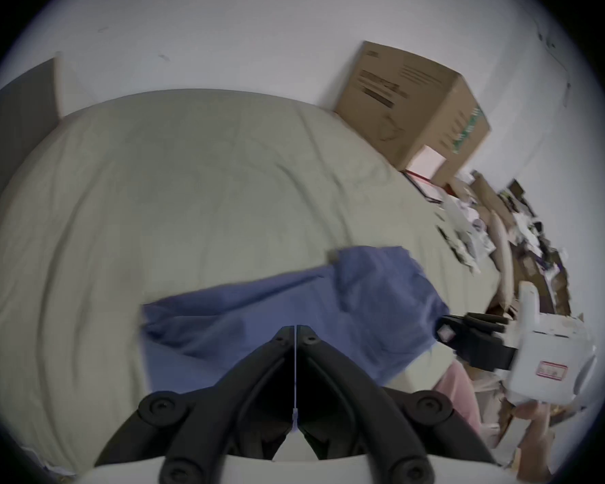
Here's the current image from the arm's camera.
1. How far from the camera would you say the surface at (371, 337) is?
22.2 cm
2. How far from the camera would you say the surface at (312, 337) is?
8.9 cm
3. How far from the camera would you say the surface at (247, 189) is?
30.9 cm
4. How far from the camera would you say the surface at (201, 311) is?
17.3 cm
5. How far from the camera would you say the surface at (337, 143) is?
59.3 cm
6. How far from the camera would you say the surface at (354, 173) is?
49.2 cm
